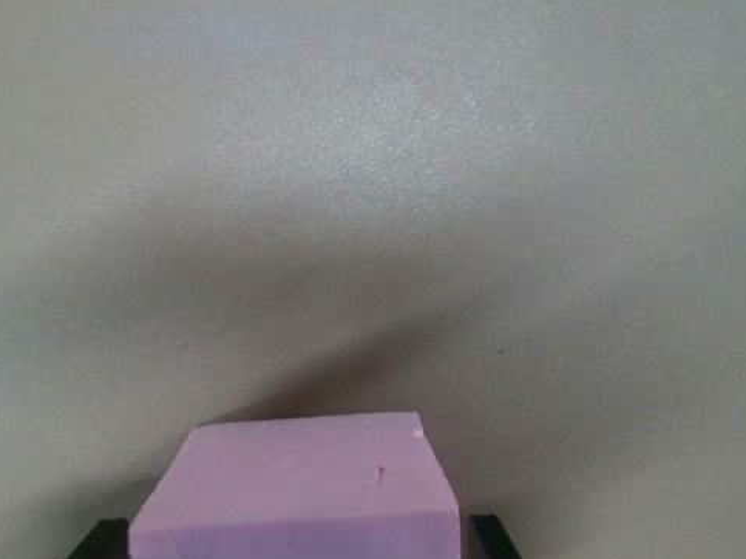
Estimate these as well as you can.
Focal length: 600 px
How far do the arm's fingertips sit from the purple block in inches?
1.9
